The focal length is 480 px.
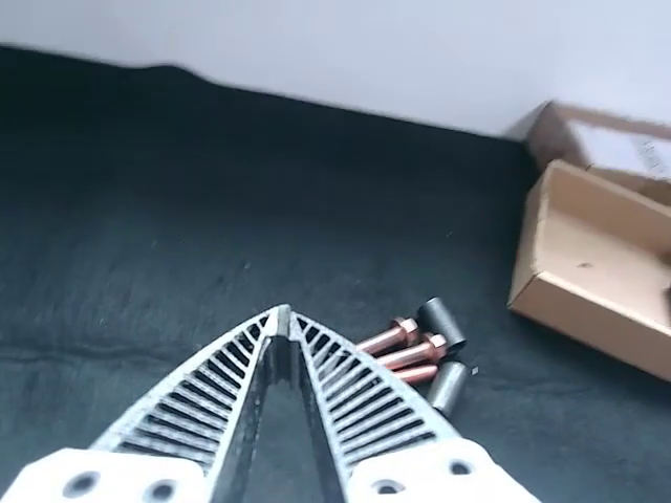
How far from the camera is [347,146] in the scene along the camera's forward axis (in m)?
0.422

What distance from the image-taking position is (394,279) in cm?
33.0

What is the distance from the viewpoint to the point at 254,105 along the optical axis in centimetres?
42.4

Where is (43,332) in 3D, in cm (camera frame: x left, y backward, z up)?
(13.9, -23.6, -4.6)

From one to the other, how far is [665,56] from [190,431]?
567mm

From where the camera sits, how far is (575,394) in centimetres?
30.7

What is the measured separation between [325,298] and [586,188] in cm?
25.9

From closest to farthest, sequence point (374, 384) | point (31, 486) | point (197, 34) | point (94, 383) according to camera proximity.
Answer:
point (31, 486) → point (374, 384) → point (94, 383) → point (197, 34)

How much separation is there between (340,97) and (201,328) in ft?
0.963

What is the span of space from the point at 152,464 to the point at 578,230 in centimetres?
43.3

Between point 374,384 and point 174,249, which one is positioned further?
point 174,249

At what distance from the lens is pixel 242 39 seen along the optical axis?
0.419 meters

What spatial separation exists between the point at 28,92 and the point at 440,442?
39.2 cm

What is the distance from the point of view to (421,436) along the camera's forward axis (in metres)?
0.087

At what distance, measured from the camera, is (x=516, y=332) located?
0.329m

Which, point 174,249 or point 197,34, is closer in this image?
point 174,249

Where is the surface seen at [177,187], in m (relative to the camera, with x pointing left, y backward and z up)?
(0.102, -0.329, 0.037)

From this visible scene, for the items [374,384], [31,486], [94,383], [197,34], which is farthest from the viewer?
[197,34]

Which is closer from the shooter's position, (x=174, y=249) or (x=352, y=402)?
(x=352, y=402)

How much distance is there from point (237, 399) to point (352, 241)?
25.2 centimetres

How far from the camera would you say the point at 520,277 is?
340 millimetres

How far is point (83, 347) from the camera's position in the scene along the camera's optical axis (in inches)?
9.32

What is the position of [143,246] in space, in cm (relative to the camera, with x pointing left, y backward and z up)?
(11.0, -28.8, -0.4)
